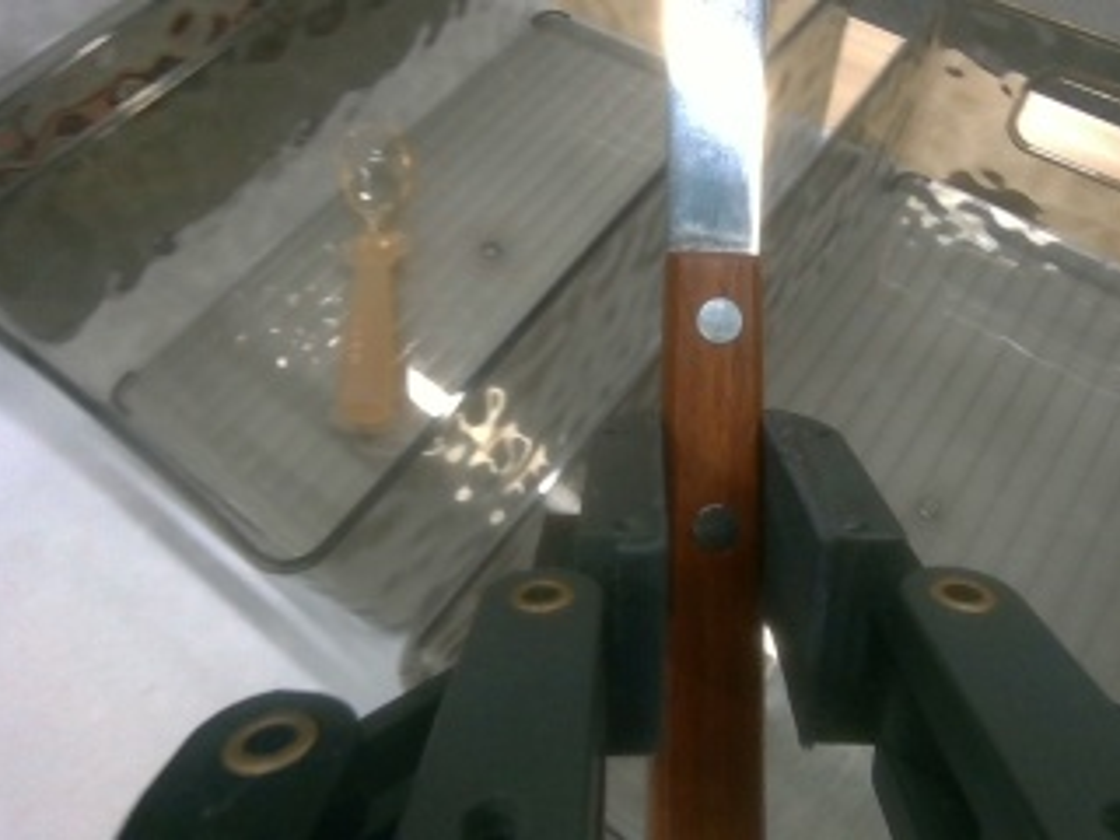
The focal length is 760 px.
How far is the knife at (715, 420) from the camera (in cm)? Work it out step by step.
True span ≈ 1.2 cm
Opposite edges: (663, 420), (761, 420)
Span in pixels = 761 − 663 = 98 px
Depth = focal length × true span / span in pixels = 760 × 1.2 / 98 = 9.3 cm
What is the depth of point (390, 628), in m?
0.225
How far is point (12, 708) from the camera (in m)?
0.223
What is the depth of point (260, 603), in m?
0.235
